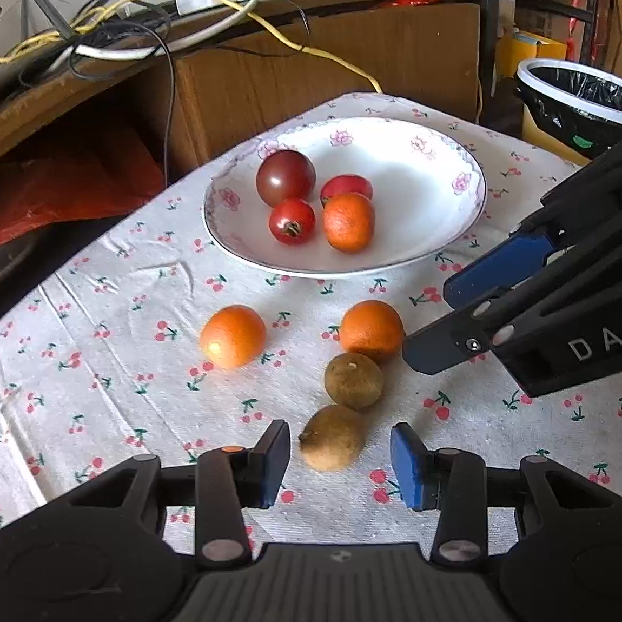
Would shifting the brown fruit located at (x=332, y=436) a little to the left in the picture bring it closer to the orange located at (x=233, y=333) there? Answer: yes
Rejecting the object shown lower in the frame, which of the orange located at (x=233, y=333) or the brown fruit located at (x=332, y=436) would be chosen? Answer: the orange
If you covered the half of the photo that doesn't show the part of the white plate located at (x=429, y=185), which half would stay visible, right or left? Answer: right
